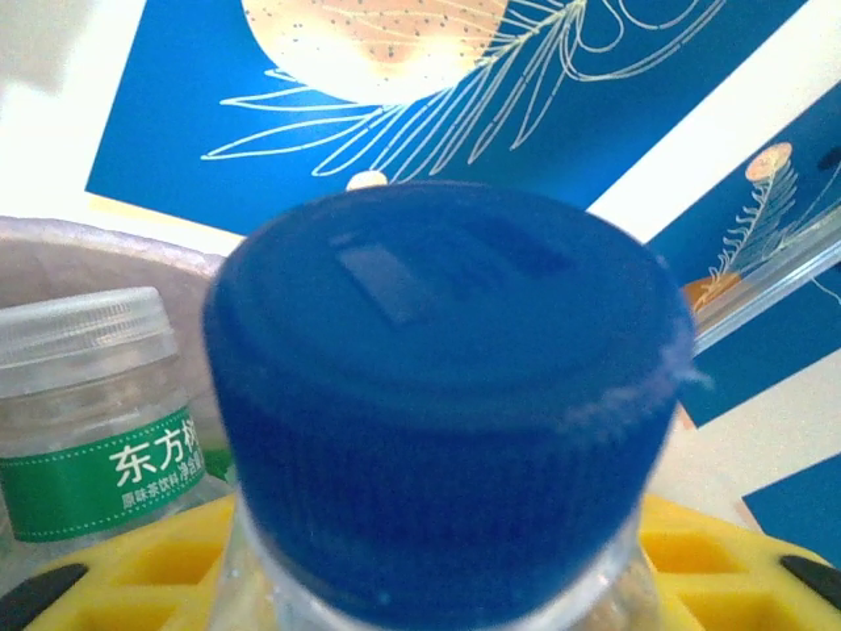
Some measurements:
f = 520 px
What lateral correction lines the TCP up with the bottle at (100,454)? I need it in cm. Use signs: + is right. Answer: -6.7
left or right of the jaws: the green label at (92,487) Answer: left
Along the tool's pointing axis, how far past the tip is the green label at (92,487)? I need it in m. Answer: 0.009
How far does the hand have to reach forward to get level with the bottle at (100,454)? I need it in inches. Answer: 0.5
